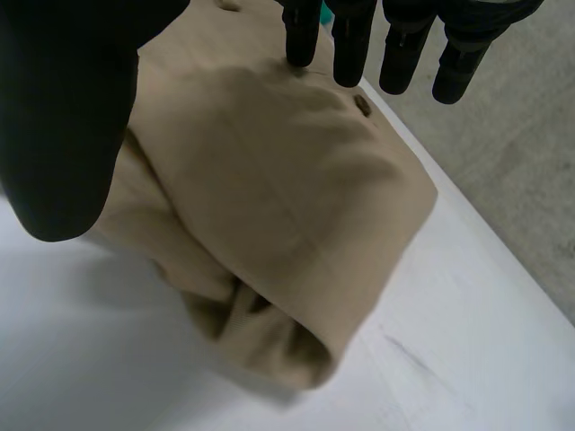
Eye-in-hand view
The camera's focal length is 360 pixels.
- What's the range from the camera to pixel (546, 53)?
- About 60.2 centimeters.
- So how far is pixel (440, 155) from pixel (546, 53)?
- It's about 23.6 centimeters.
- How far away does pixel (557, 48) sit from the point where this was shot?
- Roughly 59.1 centimeters from the viewpoint.
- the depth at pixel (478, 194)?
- 66.5 centimeters, roughly.
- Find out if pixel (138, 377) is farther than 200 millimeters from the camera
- No.
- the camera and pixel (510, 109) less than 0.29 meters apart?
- No.
